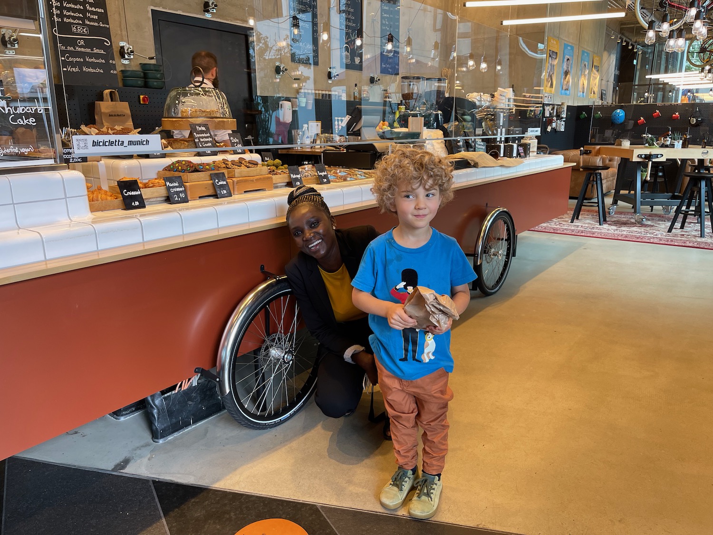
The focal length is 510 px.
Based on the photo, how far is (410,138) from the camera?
3723 mm

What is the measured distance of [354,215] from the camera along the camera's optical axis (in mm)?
2666

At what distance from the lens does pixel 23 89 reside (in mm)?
1612

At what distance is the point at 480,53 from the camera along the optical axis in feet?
14.6

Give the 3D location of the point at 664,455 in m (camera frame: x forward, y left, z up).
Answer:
(2.08, -1.26, -0.77)

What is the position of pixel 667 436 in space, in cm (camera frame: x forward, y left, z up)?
(221, -135, -73)

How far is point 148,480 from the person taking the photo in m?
1.94

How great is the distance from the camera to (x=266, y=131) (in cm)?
291

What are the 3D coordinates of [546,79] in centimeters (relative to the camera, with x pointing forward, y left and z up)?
(1121, -418, 415)

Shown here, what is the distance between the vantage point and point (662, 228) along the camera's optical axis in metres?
6.70

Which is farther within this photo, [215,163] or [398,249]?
[215,163]

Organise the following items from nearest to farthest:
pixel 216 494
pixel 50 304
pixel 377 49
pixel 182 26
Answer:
pixel 50 304
pixel 216 494
pixel 377 49
pixel 182 26

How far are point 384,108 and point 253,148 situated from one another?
133 cm

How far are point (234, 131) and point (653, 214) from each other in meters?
6.78

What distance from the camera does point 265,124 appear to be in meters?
2.95

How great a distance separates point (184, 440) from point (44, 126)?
135cm

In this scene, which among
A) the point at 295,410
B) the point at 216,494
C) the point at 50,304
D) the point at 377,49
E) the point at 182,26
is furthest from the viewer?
the point at 182,26

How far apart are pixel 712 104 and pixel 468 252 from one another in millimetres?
9109

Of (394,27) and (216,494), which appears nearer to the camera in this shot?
(216,494)

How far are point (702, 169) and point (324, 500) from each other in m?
7.67

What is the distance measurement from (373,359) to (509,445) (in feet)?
2.30

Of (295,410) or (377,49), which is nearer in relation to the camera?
(295,410)

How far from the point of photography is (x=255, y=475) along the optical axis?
1977mm
